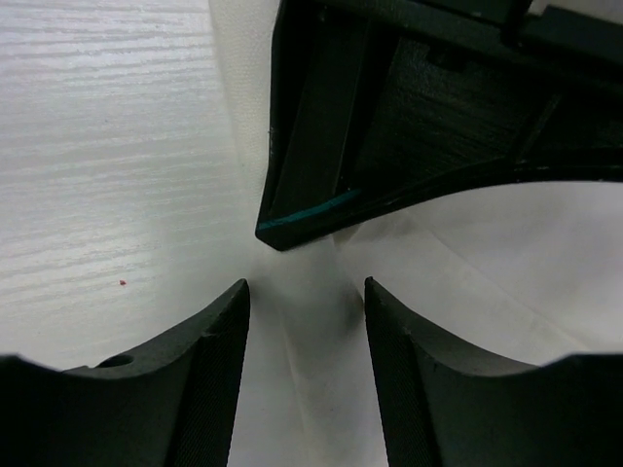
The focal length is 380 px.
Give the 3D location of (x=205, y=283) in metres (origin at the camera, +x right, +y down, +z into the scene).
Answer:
(-0.041, 0.019, 0.150)

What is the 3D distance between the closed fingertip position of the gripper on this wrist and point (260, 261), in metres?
0.021

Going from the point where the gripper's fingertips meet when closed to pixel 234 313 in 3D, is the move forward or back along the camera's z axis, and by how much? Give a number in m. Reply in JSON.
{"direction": "back", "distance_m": 0.022}

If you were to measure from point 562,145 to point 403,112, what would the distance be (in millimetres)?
35

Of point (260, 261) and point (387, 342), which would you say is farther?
point (260, 261)

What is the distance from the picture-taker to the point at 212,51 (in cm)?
13.7

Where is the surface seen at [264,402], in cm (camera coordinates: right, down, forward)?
(-2.0, 7.3, 16.4)

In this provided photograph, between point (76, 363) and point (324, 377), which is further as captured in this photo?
point (324, 377)

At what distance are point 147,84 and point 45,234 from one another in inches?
2.53

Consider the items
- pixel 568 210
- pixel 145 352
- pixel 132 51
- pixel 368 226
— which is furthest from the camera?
pixel 568 210

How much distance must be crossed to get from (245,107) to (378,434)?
15.9cm

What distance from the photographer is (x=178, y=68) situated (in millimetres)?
135

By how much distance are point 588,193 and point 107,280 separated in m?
0.223

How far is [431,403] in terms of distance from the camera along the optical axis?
0.076 metres

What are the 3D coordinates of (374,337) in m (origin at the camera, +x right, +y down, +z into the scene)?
(0.024, 0.038, 0.140)

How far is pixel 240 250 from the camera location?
0.495 feet

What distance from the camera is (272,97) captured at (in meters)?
0.105

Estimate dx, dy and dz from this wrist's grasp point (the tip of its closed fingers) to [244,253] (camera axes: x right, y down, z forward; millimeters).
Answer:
(-24, -13, 3)

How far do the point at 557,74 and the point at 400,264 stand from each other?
4.40 inches

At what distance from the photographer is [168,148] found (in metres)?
0.138

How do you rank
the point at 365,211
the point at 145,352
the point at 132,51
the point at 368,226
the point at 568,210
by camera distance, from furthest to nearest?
the point at 568,210
the point at 368,226
the point at 132,51
the point at 365,211
the point at 145,352

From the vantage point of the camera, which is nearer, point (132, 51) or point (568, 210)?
point (132, 51)

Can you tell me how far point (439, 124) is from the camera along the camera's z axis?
8.9 centimetres

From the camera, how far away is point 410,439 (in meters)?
0.092

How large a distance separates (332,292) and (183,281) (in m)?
0.061

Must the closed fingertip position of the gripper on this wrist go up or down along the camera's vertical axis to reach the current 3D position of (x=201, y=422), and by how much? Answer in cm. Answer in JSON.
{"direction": "down", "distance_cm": 2.6}

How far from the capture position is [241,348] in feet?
0.467
